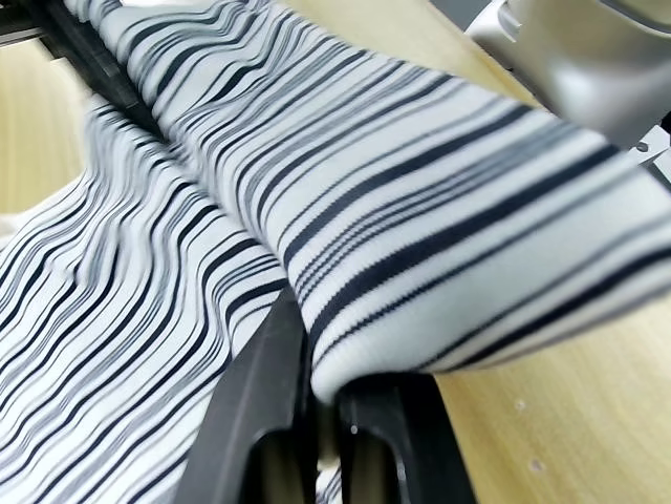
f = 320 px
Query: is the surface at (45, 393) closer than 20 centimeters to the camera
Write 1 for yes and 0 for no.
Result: 1
